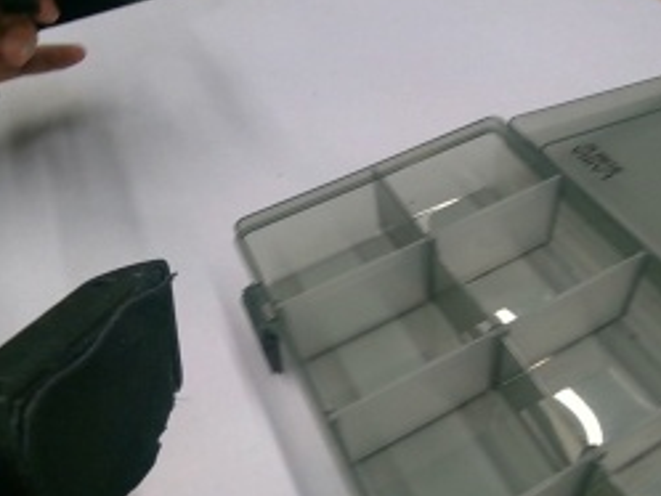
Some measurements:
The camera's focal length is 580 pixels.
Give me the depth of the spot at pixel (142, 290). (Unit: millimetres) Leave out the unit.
80
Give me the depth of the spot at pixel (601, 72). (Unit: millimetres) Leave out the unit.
335
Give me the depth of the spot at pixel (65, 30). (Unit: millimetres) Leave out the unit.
468
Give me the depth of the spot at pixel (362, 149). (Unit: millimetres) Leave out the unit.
326
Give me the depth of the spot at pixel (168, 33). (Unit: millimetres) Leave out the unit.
441
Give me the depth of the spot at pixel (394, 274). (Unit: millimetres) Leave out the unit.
227
